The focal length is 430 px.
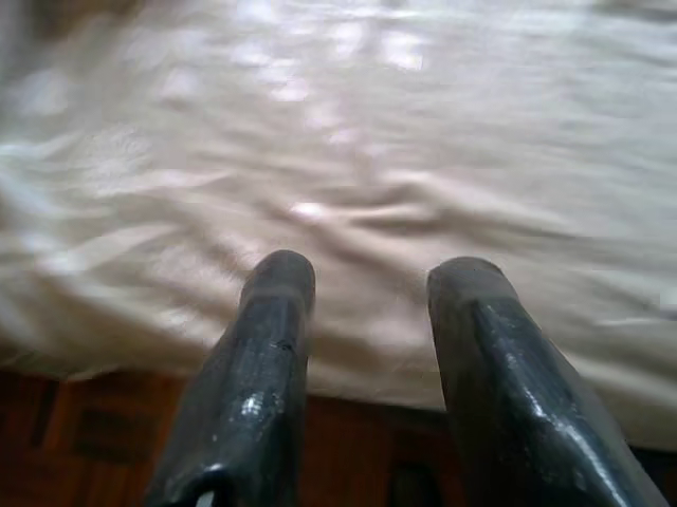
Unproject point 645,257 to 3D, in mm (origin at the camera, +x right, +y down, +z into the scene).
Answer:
(189, 4, 258)

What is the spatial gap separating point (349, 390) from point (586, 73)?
27.8cm

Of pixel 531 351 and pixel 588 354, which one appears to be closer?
pixel 531 351

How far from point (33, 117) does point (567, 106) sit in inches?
14.97

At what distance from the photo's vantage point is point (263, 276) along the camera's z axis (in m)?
0.083

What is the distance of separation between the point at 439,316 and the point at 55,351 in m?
0.324

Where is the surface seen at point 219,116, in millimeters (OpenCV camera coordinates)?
(-84, -95, 299)

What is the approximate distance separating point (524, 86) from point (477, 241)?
0.394 ft

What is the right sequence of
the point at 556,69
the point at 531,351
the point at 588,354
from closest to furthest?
the point at 531,351 → the point at 588,354 → the point at 556,69

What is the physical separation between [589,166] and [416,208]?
4.67 inches

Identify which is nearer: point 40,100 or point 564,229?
point 564,229

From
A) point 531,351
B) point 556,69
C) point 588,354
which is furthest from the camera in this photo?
point 556,69

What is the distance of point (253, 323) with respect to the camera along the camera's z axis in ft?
0.216

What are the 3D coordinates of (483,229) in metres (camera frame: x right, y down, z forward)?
(0.092, -0.014, 0.269)

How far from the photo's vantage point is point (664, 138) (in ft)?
0.915

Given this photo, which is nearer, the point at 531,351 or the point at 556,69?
the point at 531,351

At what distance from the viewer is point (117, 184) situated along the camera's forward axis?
0.292 meters

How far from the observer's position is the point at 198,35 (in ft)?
1.040

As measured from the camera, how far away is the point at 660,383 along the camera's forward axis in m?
0.255

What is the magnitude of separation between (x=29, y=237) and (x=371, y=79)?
0.258m

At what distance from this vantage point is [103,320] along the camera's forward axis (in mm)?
287

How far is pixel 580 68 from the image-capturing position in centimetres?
29.7

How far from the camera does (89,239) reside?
28.6cm
